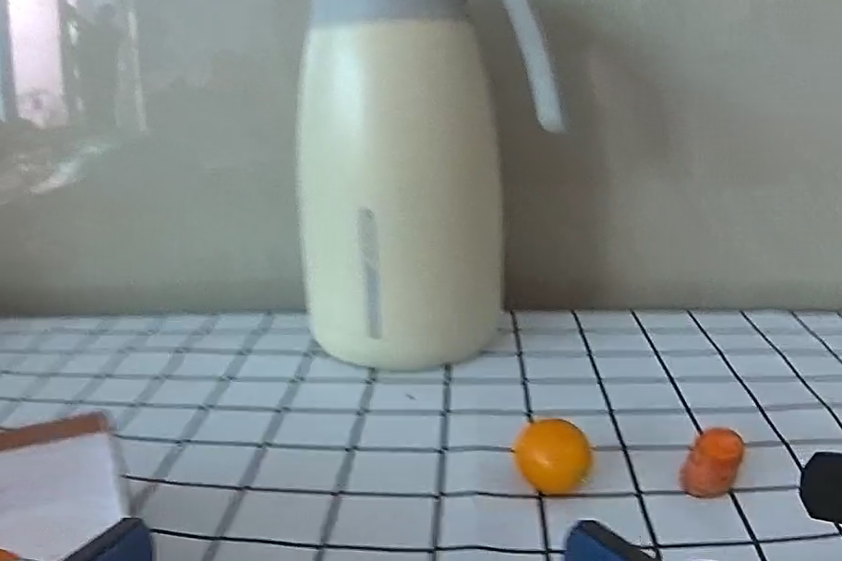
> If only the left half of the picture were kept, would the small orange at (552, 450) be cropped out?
yes
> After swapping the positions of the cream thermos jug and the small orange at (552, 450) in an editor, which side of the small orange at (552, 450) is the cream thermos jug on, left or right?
right
